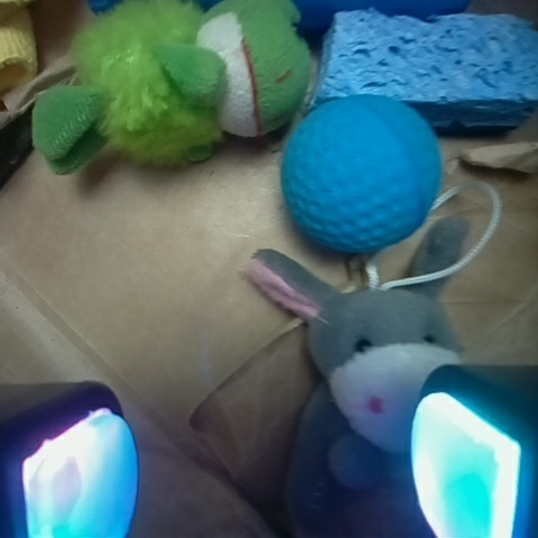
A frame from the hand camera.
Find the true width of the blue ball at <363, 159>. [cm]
The blue ball at <363, 159>: about 3.7 cm.
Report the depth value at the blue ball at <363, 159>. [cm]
Looks like 7.8 cm.
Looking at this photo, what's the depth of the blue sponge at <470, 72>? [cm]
9.4 cm.
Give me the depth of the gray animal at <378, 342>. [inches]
3.5 in, roughly.
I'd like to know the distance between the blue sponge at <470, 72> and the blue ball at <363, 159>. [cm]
Around 4.9 cm, point to point.
